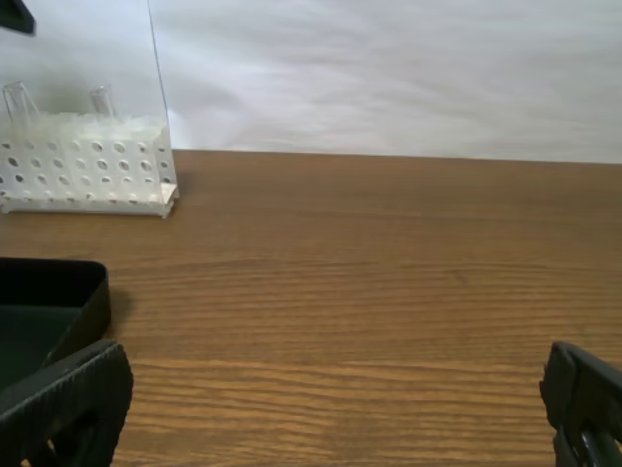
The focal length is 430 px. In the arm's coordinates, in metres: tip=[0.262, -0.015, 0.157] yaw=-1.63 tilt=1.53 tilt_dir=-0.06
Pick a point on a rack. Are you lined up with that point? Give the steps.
Rack: at (75, 166)
Where the gripper would land if it went straight down: below the picture
Offset right in the picture ≈ -0.268 m
Offset up in the picture ≈ 0.332 m
Picture right, in the arm's axes = (cos(yaw), sin(yaw)) = (cos(-1.63), sin(-1.63)) = (-0.059, -0.998)
Picture up, in the arm's axes = (-sin(yaw), cos(yaw)) = (0.998, -0.059)
Move = offset right × picture right + offset up × picture up = -0.268 × (-0.059, -0.998) + 0.332 × (0.998, -0.059) = (0.347, 0.248) m
New position = tip + move = (0.262, -0.015) + (0.347, 0.248) = (0.609, 0.233) m
Length of the move = √(0.347² + 0.248²) = 0.427 m
Lined up (within 0.02 m)? 0.427 ≥ 0.02, so no
